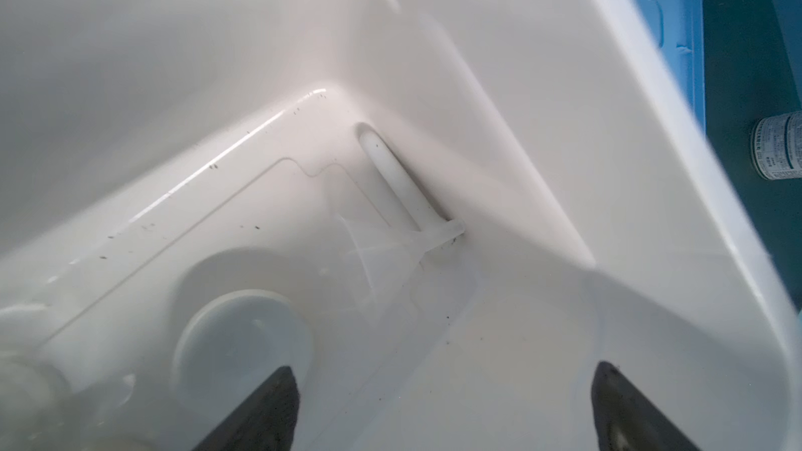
Prompt: How far do the arm's fingertips sit from the white pestle?
Response: approx. 145mm

Prompt: State whether the round white cup appears left or right of the gripper.
Response: left

Prompt: Going 61mm along the direction the fingers point: short of the round white cup still?
Response: yes

